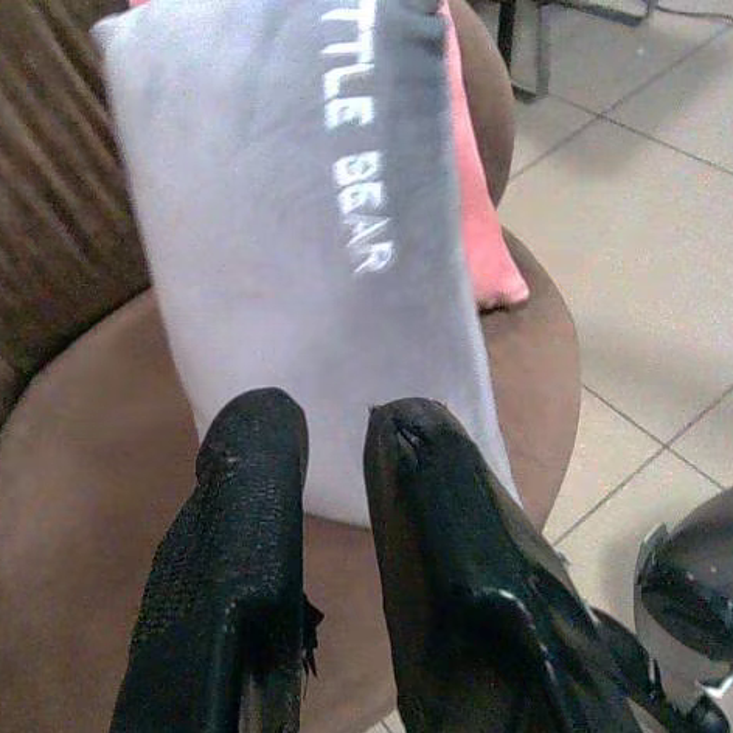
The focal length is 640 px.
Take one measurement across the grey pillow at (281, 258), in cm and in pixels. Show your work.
Physical size ≈ 20.4 cm
Endpoints: (155, 278), (458, 231)
Size in the image = √((458 − 155)² + (278 − 231)²) = 307 px
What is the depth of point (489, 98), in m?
0.61
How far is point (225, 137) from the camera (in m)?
0.37
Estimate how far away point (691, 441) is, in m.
0.97
